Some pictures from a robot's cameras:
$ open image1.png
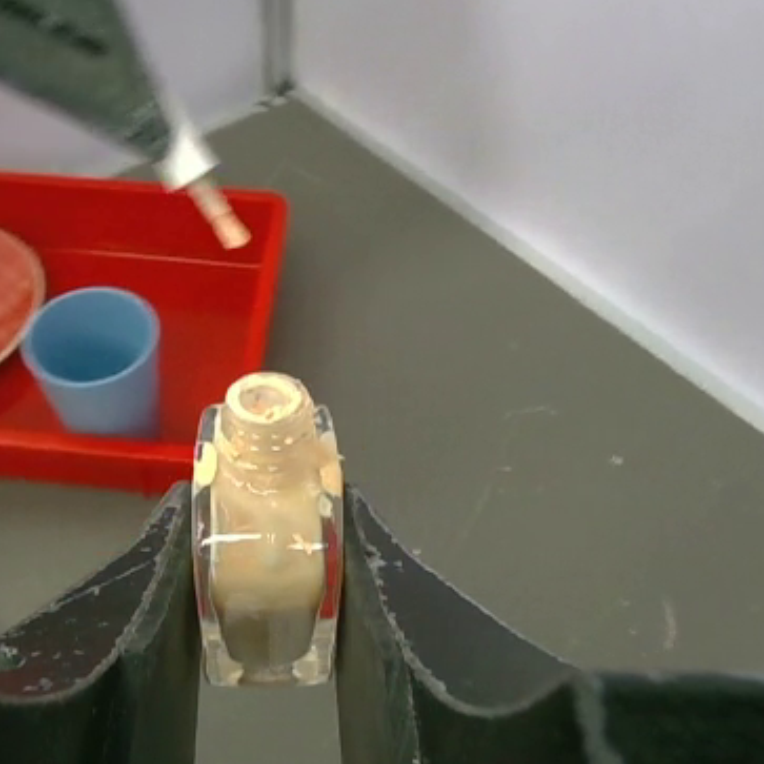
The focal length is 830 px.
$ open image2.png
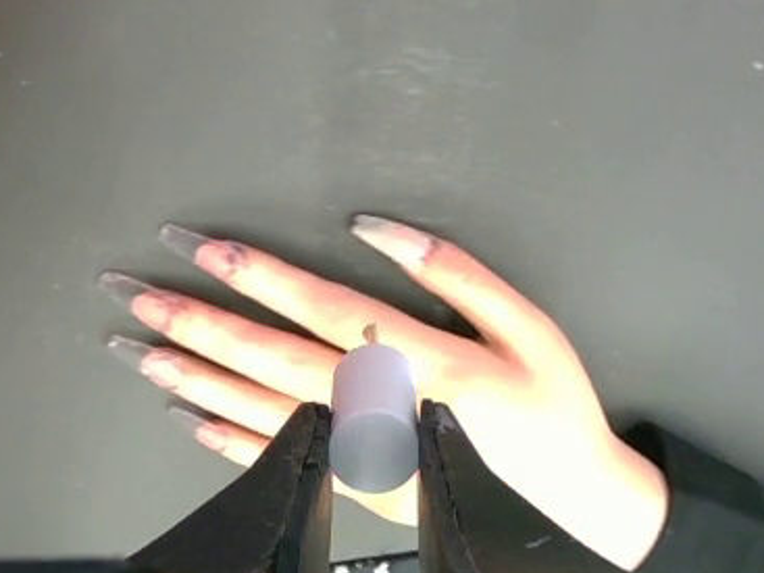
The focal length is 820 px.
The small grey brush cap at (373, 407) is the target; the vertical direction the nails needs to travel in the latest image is down.
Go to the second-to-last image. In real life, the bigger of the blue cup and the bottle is the blue cup.
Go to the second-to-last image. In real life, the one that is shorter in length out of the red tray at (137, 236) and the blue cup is the blue cup.
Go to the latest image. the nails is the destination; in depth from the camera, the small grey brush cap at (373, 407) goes farther
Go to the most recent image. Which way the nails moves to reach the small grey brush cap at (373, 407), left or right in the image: right.
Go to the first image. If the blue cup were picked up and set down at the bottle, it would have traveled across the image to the right.
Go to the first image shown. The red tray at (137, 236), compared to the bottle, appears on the left side in the image.
